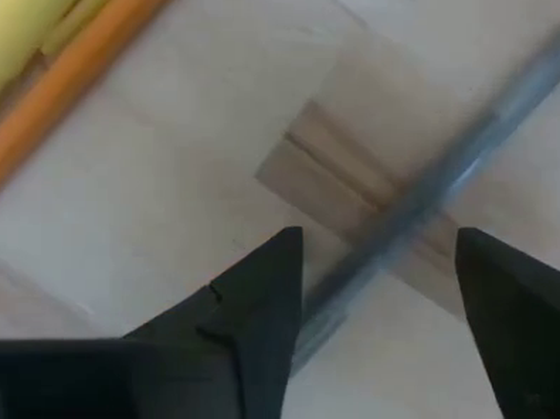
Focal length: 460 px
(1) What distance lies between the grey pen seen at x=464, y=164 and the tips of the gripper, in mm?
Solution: Estimated at 28 mm.
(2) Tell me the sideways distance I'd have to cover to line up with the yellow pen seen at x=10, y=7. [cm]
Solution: It comes to 7.8 cm left.
